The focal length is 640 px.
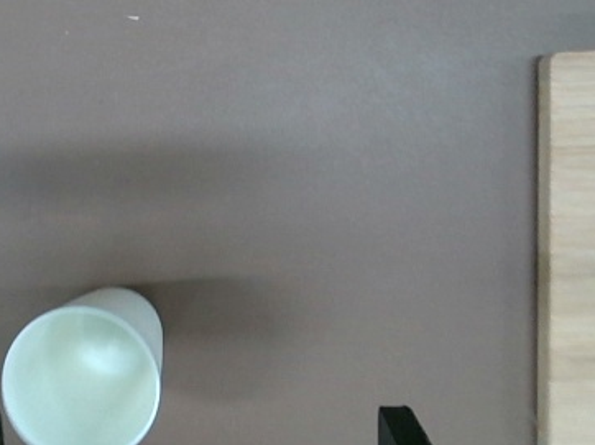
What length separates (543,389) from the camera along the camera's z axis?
38.7 cm

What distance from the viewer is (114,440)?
310 mm

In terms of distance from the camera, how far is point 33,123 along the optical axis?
13.89 inches

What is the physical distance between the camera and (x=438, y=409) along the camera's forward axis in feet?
1.29

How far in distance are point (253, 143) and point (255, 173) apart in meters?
0.02

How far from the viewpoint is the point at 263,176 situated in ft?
1.20

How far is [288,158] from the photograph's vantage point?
1.200 feet

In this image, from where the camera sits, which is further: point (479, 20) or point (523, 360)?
point (523, 360)

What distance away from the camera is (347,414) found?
39.0 centimetres

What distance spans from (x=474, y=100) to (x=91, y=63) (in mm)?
219

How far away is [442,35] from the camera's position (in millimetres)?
362

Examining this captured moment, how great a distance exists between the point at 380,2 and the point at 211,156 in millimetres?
129

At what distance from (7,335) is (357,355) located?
209mm

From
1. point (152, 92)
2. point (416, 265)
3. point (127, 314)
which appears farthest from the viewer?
point (416, 265)

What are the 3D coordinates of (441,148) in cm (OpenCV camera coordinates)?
(8.1, -4.3, 37.1)

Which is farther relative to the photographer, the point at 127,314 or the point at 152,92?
the point at 152,92

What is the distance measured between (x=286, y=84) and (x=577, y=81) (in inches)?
6.23

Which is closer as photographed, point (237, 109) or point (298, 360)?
point (237, 109)

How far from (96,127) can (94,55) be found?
0.04 m

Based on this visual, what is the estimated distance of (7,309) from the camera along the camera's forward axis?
367 millimetres

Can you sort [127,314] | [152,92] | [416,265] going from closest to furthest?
[127,314], [152,92], [416,265]

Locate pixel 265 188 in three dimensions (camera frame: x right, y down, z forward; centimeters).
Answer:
(-1.9, -2.0, 36.7)

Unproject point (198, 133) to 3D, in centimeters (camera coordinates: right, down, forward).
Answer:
(-5.7, -5.1, 36.0)
